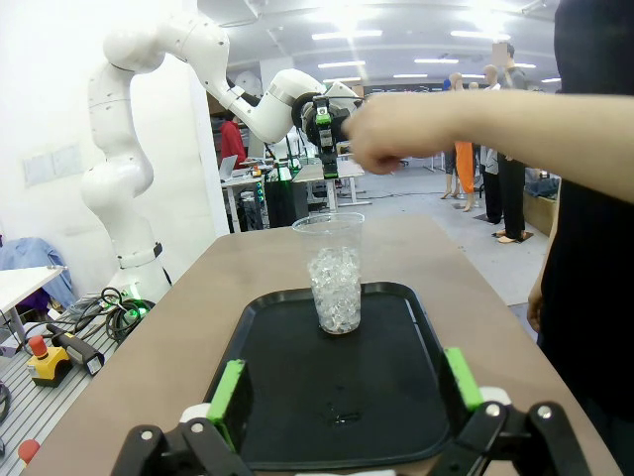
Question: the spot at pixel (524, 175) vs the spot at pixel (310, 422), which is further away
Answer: the spot at pixel (524, 175)

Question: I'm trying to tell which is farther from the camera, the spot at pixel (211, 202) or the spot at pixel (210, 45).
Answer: the spot at pixel (211, 202)

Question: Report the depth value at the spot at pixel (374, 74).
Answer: ~5.25 m

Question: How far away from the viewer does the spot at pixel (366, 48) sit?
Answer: ~5.06 m

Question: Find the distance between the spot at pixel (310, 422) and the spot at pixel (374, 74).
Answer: ~5.84 m

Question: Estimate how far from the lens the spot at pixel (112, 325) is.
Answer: ~0.74 m

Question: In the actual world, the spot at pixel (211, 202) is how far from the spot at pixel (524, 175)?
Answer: ~2.66 m

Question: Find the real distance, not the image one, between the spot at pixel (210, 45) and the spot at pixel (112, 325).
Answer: ~0.67 m

